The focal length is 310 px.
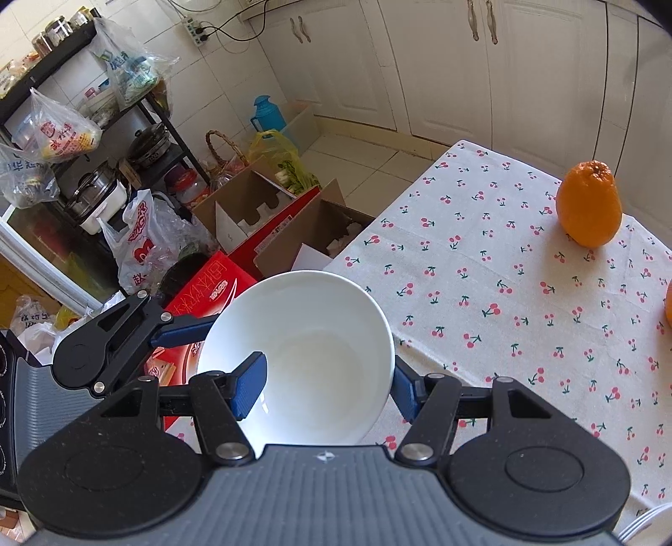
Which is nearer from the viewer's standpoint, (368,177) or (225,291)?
(225,291)

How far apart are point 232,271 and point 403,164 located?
982mm

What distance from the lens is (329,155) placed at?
1.47 metres

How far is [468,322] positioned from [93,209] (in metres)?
1.25

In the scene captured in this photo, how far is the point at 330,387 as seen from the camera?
15.3cm

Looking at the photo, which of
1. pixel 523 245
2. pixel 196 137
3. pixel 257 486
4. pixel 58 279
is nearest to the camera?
pixel 257 486

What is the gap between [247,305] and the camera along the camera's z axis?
0.17m

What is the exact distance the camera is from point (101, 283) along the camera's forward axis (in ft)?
3.52

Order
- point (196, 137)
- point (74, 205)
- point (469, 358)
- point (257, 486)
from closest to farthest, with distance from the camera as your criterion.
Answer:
point (257, 486), point (469, 358), point (74, 205), point (196, 137)

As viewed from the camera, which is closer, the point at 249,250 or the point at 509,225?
the point at 509,225

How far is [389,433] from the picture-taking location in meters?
0.24

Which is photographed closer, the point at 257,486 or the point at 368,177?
the point at 257,486

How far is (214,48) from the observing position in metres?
1.16

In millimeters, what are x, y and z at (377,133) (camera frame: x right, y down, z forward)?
(246, -724, 1327)

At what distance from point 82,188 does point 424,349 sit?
1.28 m

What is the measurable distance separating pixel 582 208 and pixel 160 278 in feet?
3.79

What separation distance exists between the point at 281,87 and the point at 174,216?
3.572 feet

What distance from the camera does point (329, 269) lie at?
1.135 feet

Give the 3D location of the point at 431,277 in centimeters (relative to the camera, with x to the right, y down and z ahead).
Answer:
(10.5, -1.1, 30.0)

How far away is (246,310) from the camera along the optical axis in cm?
16.5

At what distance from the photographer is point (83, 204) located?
0.90m

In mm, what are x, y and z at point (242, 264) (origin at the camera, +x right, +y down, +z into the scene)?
(-201, -58, 747)

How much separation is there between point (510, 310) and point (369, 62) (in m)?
1.18
